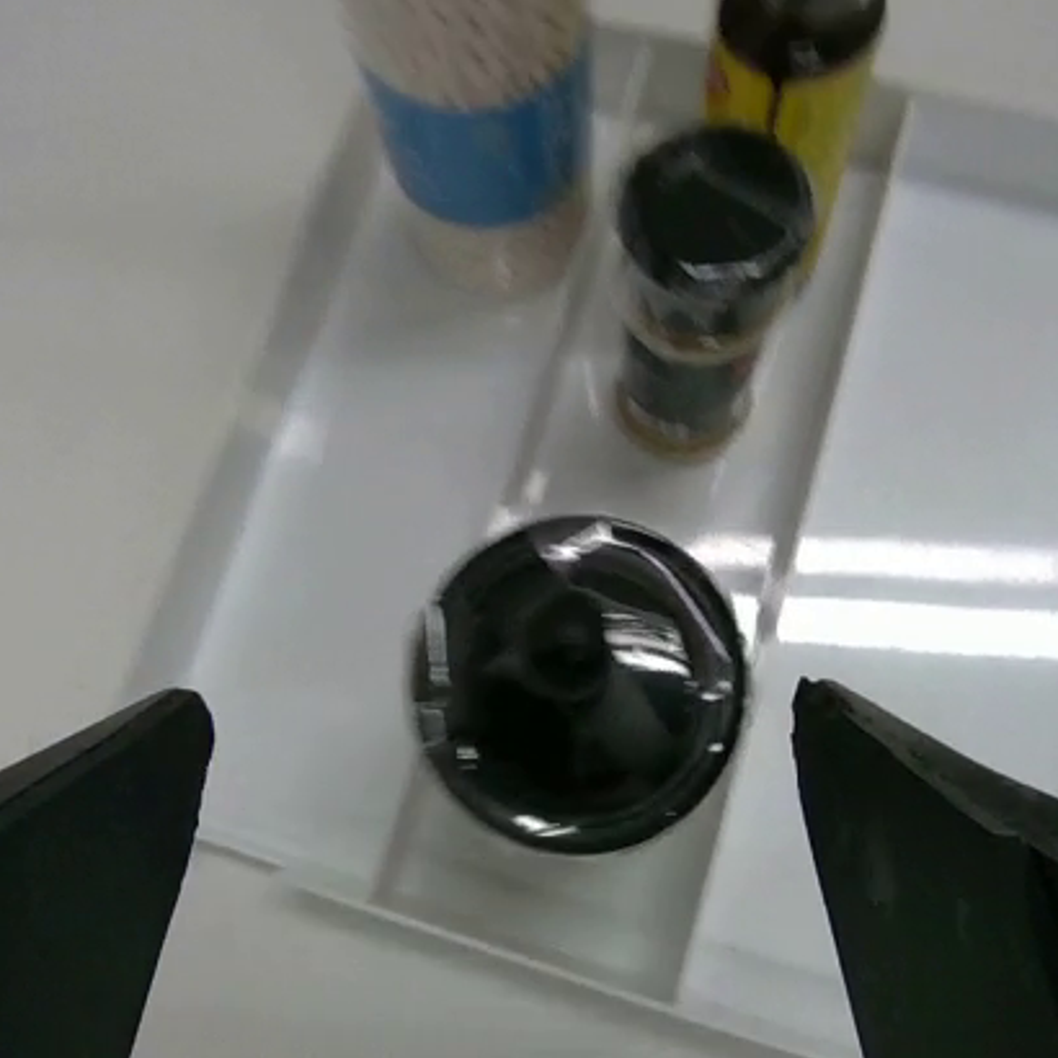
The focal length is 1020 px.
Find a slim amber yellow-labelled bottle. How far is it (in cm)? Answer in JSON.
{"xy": [801, 11], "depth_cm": 20.8}
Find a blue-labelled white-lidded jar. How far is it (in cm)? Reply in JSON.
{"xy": [468, 37], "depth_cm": 21.4}
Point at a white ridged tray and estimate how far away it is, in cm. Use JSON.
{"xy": [1025, 496], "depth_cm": 29.7}
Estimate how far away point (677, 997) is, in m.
0.272
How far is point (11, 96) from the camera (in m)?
0.355
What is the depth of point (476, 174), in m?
0.258
